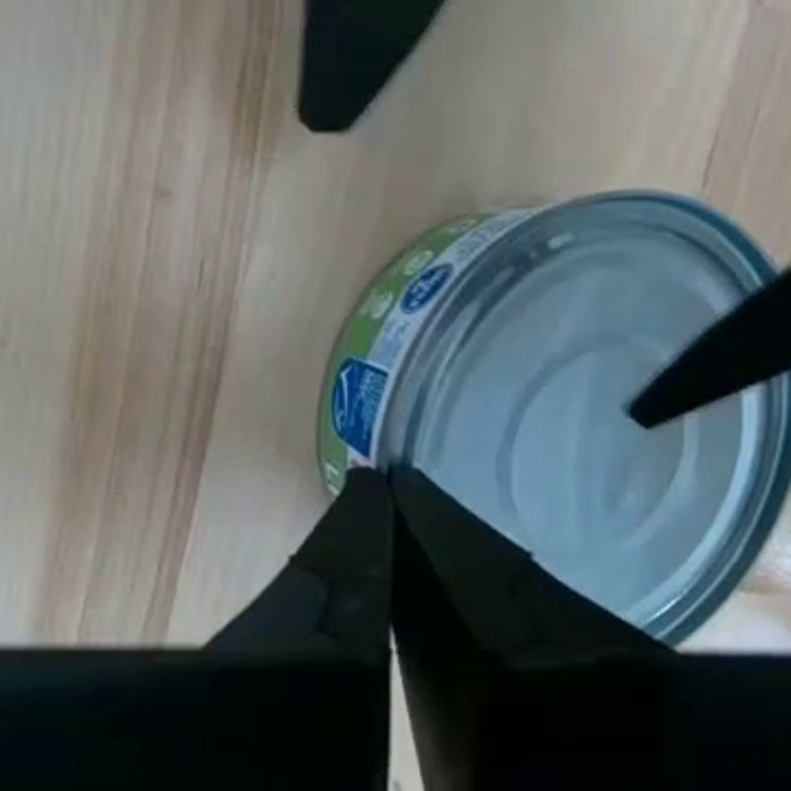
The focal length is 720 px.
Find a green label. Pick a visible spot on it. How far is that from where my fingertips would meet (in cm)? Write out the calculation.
Where the fingertips would meet: at (382, 520), depth ≈ 10.9 cm
Green label: at (370, 348), depth ≈ 11.4 cm
Forward = object depth − fingertip depth = 11.4 − 10.9 = 0.5 cm
Right of the fingertips ≈ -0.1 cm
Down from the fingertips ≈ -2.6 cm
Straight-line distance = √(forward² + right² + down²) = √(0.5² + (-0.1)² + (-2.6)²) = 2.6 cm
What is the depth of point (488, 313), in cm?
10.6
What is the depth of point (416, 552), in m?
0.08
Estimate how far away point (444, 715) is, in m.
0.07
